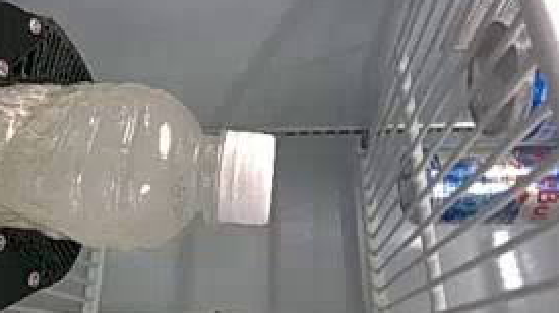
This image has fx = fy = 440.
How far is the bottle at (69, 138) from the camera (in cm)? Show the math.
Physical span ≈ 4.6 cm
Endpoints: (64, 235), (72, 87)
Apparent span = √((72 − 64)² + (235 − 87)²) = 148 px
Depth = focal length × physical span / apparent span = 440 × 4.6 / 148 = 13.7 cm
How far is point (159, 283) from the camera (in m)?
0.468
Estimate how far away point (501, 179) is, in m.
0.281
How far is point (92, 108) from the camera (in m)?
0.134
